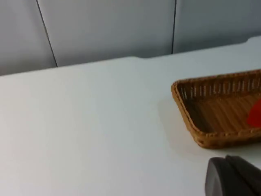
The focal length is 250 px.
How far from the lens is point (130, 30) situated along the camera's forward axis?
77.7cm

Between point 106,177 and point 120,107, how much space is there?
195mm

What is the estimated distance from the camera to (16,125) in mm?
589

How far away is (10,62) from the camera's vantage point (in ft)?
2.56

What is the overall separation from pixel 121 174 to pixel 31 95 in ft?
1.17

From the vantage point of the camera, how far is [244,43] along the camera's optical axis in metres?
0.82

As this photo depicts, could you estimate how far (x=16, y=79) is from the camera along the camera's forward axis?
2.429 ft

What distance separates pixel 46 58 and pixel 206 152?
56.5 cm

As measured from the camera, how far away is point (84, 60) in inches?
32.27

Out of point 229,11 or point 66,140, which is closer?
point 66,140

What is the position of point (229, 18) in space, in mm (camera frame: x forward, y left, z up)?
(805, -311, 267)

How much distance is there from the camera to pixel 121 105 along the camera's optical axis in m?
0.62

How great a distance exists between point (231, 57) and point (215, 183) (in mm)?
718

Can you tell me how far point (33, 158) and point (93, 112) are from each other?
166mm

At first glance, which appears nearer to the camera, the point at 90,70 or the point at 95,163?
the point at 95,163

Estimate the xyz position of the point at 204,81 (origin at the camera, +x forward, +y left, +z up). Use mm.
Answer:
(585, -170, 50)

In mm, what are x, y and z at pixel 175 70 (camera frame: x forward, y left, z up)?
(723, -127, 93)

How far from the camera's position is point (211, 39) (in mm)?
842

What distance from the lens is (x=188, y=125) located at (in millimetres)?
493

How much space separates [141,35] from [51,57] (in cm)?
29.1
